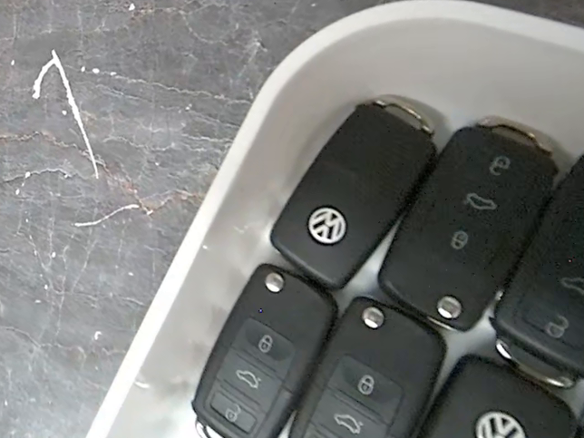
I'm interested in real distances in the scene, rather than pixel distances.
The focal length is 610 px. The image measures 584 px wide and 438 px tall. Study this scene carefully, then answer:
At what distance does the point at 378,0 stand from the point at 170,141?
0.102m

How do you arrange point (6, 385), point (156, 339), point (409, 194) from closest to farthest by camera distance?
point (156, 339), point (409, 194), point (6, 385)

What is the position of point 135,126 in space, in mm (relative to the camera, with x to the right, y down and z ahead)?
(-71, -40, 281)

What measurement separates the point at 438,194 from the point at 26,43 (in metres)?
0.202

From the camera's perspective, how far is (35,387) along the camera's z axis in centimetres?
27.2

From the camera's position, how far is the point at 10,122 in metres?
0.289

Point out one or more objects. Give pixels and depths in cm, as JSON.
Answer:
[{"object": "storage box", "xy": [444, 46], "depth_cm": 21.7}]

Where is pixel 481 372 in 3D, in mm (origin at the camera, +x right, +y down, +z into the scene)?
(54, 44, 237)

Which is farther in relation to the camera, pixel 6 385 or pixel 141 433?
pixel 6 385

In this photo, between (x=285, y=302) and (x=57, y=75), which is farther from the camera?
(x=57, y=75)

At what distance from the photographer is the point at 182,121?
10.96 inches

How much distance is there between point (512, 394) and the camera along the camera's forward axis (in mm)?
235

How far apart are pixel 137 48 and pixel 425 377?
0.172 meters

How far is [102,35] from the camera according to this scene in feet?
0.948

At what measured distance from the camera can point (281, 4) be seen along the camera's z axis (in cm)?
27.9

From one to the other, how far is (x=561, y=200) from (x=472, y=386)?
0.204 feet

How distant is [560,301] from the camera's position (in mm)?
237

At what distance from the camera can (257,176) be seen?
0.734 ft
